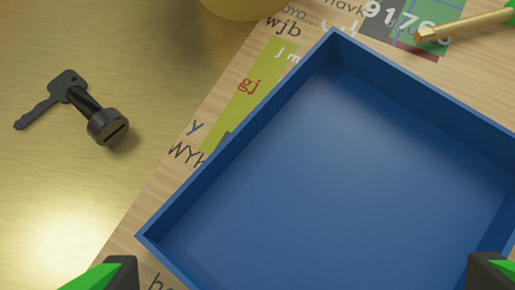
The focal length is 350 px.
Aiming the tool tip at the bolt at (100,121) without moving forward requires 102 mm left and 27 mm up.
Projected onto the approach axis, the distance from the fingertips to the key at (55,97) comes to 146 mm.
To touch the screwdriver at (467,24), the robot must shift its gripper 128 mm right, 86 mm up and 164 mm forward.
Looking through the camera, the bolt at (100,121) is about 202 mm away.
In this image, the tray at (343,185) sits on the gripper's right.
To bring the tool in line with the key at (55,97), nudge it left.
